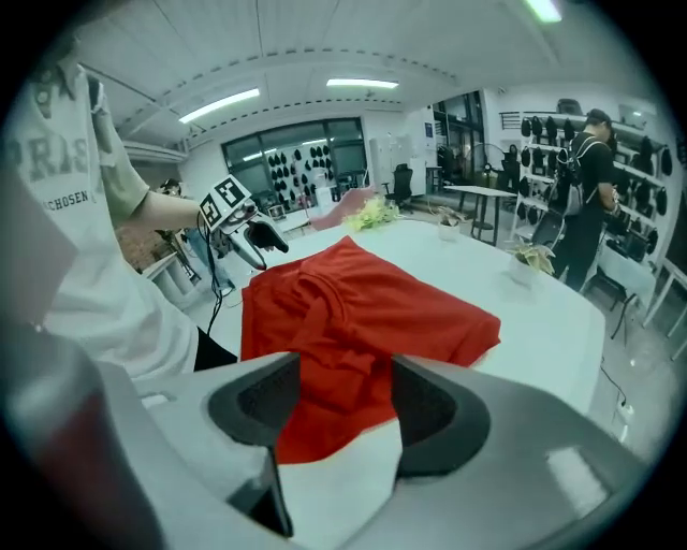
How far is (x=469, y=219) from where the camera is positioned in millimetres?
2695

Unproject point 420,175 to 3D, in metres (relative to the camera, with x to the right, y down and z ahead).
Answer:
(2.180, -2.808, 3.872)

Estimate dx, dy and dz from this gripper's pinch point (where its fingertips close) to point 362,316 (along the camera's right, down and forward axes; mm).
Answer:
(34, 3, 113)

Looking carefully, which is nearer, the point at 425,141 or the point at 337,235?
the point at 337,235

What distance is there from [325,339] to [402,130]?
5.511 metres

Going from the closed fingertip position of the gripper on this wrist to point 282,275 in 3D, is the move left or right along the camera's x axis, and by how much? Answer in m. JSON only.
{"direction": "left", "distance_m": 0.135}

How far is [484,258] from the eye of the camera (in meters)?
0.306

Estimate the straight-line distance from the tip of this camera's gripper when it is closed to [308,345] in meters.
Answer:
0.104

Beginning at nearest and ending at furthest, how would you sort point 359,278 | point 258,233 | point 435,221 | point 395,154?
point 359,278, point 258,233, point 435,221, point 395,154

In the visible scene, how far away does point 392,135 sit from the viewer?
3247mm

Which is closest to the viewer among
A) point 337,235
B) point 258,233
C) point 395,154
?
point 258,233

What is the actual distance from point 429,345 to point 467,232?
117.68 inches

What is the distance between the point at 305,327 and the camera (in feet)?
0.725

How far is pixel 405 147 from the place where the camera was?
135.93 inches

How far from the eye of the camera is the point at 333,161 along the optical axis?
12.603ft

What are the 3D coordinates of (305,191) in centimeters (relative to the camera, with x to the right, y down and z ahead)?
(-100.3, -226.3, 402.8)

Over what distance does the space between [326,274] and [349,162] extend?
15.820ft

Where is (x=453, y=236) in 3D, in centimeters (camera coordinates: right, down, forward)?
(30.2, -10.5, 38.5)

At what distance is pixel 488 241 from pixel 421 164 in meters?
3.151

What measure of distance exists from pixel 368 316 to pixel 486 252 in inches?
13.99

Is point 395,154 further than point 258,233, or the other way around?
point 395,154

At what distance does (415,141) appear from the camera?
367.1cm

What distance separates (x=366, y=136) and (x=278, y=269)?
4.852 m

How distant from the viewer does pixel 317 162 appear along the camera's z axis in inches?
147.85

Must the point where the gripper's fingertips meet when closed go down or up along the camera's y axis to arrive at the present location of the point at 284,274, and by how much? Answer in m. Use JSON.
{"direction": "up", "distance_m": 0.056}

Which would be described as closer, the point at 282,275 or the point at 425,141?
the point at 282,275

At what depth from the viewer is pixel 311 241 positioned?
1.921 feet
